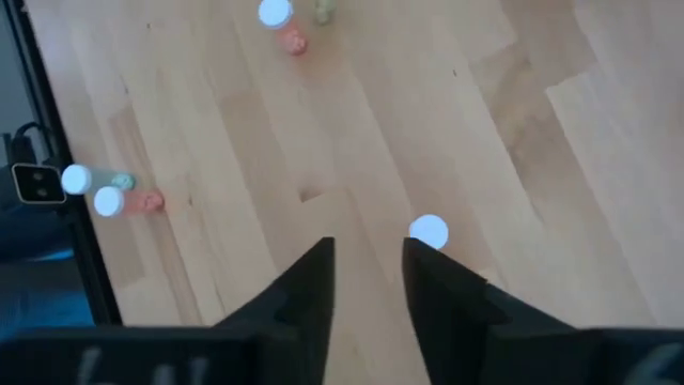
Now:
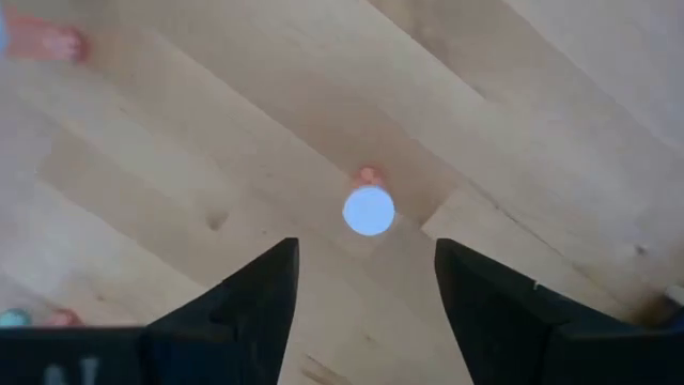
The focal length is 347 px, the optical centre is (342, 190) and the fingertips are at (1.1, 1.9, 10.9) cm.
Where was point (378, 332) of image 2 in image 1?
[368, 343]
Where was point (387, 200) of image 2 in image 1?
[445, 230]
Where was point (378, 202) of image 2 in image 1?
[441, 226]
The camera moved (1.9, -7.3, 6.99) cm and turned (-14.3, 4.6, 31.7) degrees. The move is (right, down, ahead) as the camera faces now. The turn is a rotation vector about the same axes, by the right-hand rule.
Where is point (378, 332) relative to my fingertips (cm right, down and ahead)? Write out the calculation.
Same point in image 1: (368, 343)
Lens distortion: small
Corrected for the turn = (368, 343) rotated by (14.3, -4.6, -31.7) degrees = (389, 225)
Disparity in y = 225 − 332 = -107 px
Pixels from centre = 225 − 190 = 35 px
Depth = (focal length × move down − pixels from centre × move ahead) / disparity = (347 × (-7.3) − 35 × 6.99) / (-107) = (-2533.1 − 244.65) / (-107) = -2777.75 / (-107) = 26.0 cm
Right of the camera = (x − centre x) × depth / focal length = (378 − 342) × 26.0 / 347 = 2.7 cm
Down from the camera = (y − centre y) × depth / focal length = (332 − 190) × 26.0 / 347 = 10.6 cm
Offset = (right, down, depth) − fingertips = (2.7, 10.6, 26.0) − (1.1, 1.9, 10.9) = (1.6, 8.7, 15.1) cm
Between the fingers? no
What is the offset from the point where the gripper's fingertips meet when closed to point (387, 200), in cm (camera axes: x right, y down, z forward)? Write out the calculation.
Same point in image 1: (445, 230)
Lens distortion: small
Corrected for the turn = (445, 230) rotated by (14.3, -4.6, -31.7) degrees = (400, 94)
Disparity in y = 94 − 200 = -106 px
Pixels from centre = 94 − 190 = -96 px
Depth = (focal length × move down − pixels from centre × move ahead) / disparity = (347 × (-7.3) − (-96) × 6.99) / (-106) = (-2533.1 − (-671.04)) / (-106) = -1862.06 / (-106) = 17.6 cm
Right of the camera = (x − centre x) × depth / focal length = (387 − 342) × 17.6 / 347 = 2.3 cm
Down from the camera = (y − centre y) × depth / focal length = (200 − 190) × 17.6 / 347 = 0.5 cm
Offset = (right, down, depth) − fingertips = (2.3, 0.5, 17.6) − (1.1, 1.9, 10.9) = (1.2, -1.4, 6.7) cm
Between the fingers? no
